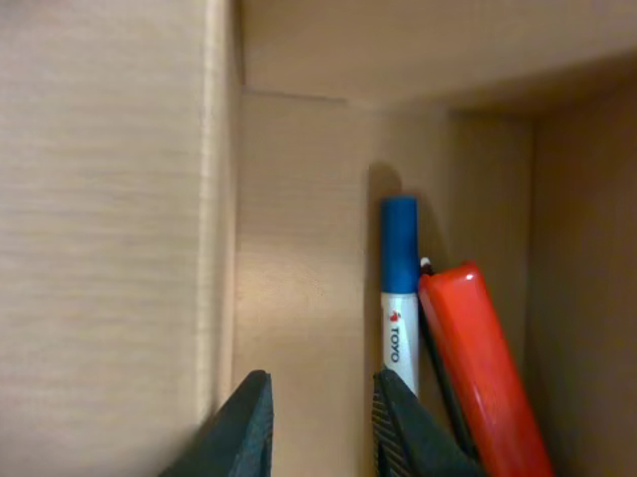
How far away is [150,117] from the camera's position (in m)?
0.07

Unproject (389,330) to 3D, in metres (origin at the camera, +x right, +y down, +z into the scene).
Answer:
(0.028, 0.036, 0.169)

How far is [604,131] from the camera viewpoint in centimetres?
15.1

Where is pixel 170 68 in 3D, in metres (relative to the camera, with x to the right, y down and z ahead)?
(-0.026, -0.029, 0.075)

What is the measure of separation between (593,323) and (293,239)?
0.12 m

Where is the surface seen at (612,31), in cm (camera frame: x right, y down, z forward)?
(7.7, -5.4, 11.0)

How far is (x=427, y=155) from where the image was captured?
0.18 metres

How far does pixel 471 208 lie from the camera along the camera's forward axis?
188mm

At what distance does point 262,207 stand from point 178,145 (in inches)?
3.93

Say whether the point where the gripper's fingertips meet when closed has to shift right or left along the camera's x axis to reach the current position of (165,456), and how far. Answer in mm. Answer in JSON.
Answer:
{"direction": "left", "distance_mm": 28}

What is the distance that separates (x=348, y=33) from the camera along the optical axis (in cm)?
12.0

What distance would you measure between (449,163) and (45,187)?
15.4 cm

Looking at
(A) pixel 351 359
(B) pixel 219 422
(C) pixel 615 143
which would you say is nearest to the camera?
(B) pixel 219 422

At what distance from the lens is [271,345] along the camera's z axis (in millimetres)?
176

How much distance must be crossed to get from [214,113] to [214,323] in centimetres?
3.9

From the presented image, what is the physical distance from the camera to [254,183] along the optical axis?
0.17 m

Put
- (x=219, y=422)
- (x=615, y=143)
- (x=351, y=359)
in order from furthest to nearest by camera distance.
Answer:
(x=351, y=359), (x=615, y=143), (x=219, y=422)

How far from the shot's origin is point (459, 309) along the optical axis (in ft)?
0.51

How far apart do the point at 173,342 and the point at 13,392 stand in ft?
0.10

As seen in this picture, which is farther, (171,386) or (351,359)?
(351,359)

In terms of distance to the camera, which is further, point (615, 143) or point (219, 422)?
point (615, 143)

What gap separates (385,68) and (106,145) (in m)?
0.10

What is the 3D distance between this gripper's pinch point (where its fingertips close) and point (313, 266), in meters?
0.09

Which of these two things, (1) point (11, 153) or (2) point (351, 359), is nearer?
(1) point (11, 153)

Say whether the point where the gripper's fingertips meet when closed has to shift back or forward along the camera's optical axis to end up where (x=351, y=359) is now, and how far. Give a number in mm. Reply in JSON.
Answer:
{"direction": "forward", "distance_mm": 86}

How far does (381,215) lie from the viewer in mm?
176

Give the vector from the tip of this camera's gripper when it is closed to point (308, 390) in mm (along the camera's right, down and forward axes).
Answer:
(-5, 29, 84)
